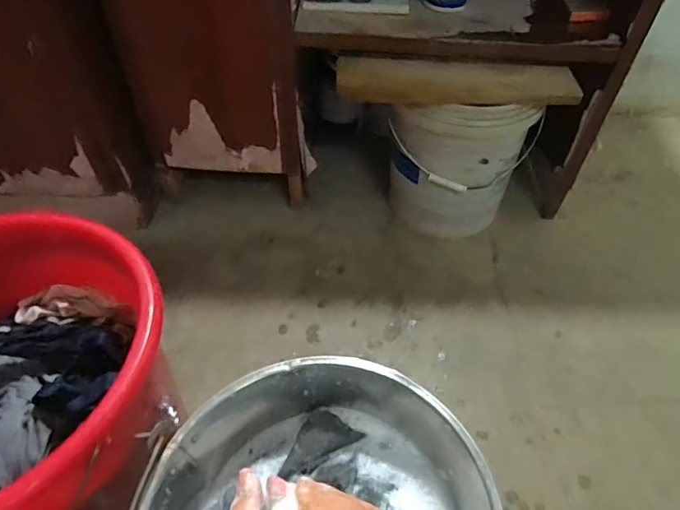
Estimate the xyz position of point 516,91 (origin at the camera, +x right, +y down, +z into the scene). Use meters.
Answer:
(0.285, -0.262, 0.771)

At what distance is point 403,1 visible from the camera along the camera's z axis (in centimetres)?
86.3

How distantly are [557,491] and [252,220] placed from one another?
764mm

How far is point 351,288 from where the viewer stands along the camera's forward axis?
0.963m

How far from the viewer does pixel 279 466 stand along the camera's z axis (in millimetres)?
575

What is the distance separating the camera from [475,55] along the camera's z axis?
30.35 inches

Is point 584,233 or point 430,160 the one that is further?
point 584,233

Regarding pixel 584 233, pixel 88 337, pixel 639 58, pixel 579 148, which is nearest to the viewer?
pixel 88 337

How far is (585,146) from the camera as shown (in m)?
0.912

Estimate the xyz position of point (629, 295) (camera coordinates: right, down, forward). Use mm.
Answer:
(589, 83, 961)

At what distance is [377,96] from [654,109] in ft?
2.920

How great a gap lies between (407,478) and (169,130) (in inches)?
28.47

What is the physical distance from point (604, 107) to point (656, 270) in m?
0.373

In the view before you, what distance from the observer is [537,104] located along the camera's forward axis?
0.782 meters

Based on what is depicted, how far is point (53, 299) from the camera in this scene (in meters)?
0.656

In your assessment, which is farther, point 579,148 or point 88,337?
point 579,148

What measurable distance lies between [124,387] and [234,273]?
21.03 inches

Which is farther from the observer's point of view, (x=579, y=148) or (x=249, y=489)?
(x=579, y=148)

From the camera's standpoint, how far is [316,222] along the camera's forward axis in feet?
3.529

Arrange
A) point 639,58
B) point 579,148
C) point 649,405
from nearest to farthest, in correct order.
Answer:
point 649,405 → point 579,148 → point 639,58

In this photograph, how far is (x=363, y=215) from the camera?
1094mm

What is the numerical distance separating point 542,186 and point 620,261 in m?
0.227

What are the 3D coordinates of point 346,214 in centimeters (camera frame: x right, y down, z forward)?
(1.6, -9.1, 109.9)
